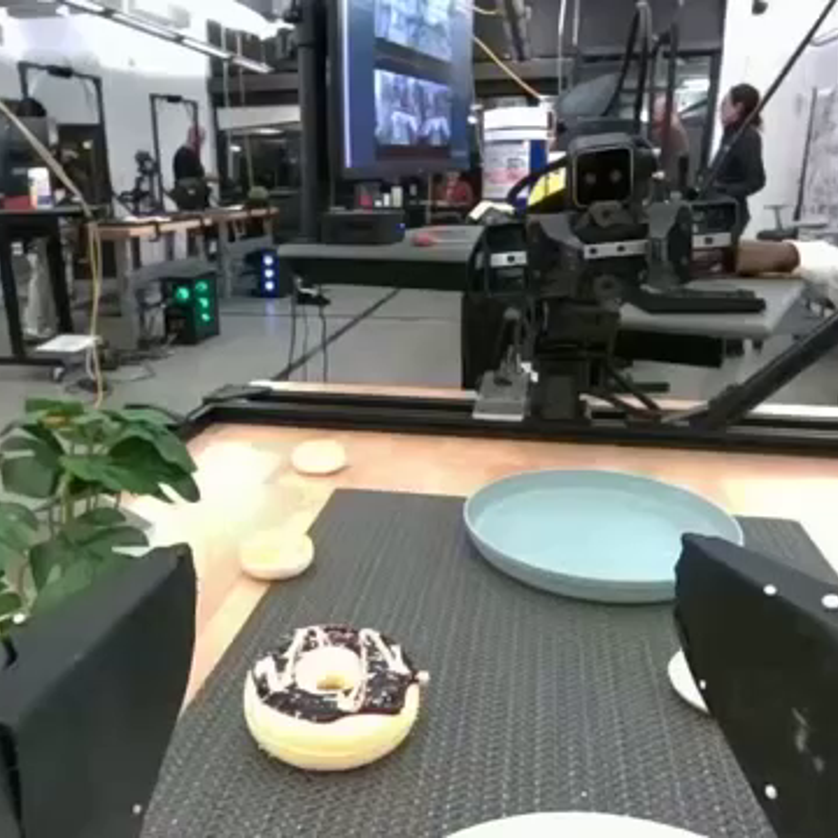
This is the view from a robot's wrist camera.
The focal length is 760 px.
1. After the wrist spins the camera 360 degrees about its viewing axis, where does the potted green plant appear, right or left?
left
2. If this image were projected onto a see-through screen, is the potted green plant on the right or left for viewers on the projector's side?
left
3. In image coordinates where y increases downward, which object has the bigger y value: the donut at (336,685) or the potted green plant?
the donut
